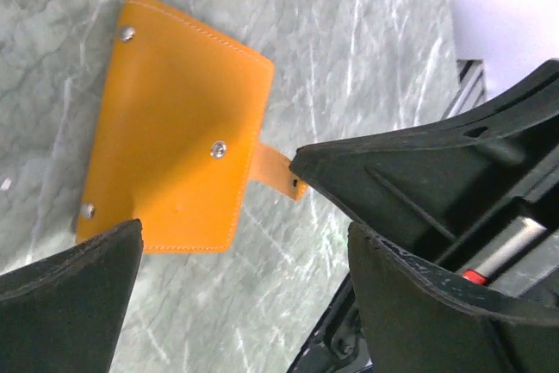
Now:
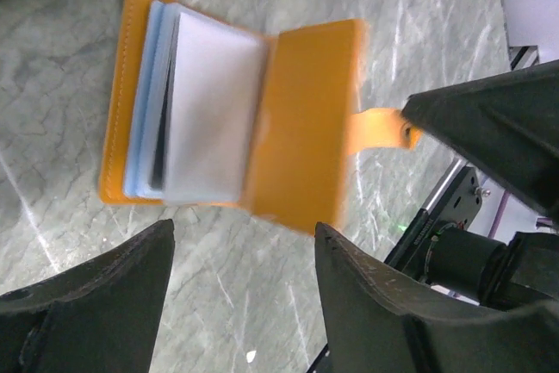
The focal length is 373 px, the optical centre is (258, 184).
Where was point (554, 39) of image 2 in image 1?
[497, 54]
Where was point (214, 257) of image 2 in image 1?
[144, 308]
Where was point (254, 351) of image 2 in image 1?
out of view
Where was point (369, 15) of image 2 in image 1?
[323, 22]
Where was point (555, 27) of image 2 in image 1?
[499, 42]
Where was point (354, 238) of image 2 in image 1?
[308, 266]
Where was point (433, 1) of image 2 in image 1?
[389, 10]
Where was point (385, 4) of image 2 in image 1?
[340, 11]
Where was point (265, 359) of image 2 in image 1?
out of view
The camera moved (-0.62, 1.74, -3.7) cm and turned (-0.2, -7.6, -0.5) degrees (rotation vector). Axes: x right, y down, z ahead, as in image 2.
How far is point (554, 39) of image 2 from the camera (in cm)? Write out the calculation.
Match in image 1: (497, 54)
Lens distortion: small
Corrected for the turn = (497, 54) rotated by (0.2, 7.6, 0.5) degrees = (575, 42)
Disparity in x = 575 - 554 = 21 px
Pixels from centre = 575 - 258 = 317 px
Depth = (focal length · move right - pixels from centre · move ahead) / disparity = (373 · (-0.62) - 317 · (-3.7)) / 21 = (-231.26 - (-1172.9)) / 21 = 941.64 / 21 = 44.8 cm
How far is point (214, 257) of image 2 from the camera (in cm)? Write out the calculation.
Match in image 1: (144, 308)
Lens distortion: small
Corrected for the turn = (144, 308) rotated by (0.2, 7.6, 0.5) degrees = (195, 302)
Disparity in y = 302 - 257 = 45 px
Pixels from centre = 302 - 184 = 118 px
Depth = (focal length · move down - pixels from centre · move ahead) / disparity = (373 · 1.74 - 118 · (-3.7)) / 45 = (649.02 - (-436.6)) / 45 = 1085.62 / 45 = 24.1 cm
